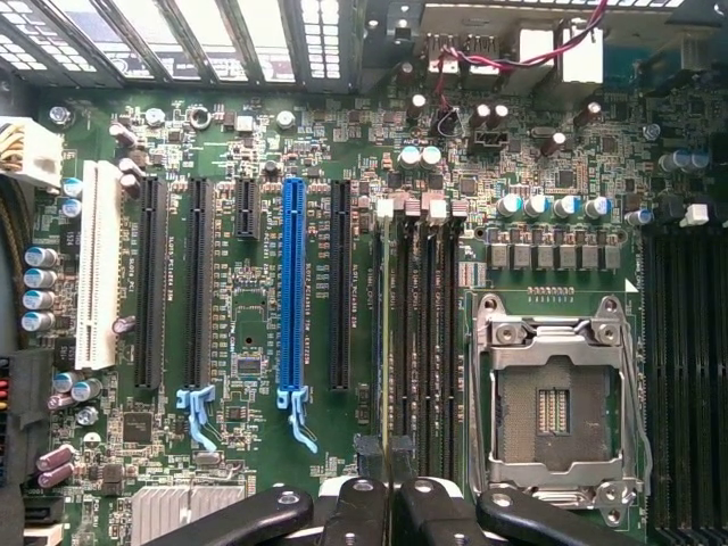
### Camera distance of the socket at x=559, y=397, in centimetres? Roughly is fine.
20 centimetres.

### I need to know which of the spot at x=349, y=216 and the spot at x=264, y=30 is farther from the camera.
The spot at x=349, y=216.

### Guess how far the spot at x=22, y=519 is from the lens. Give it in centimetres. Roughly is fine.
17 centimetres.

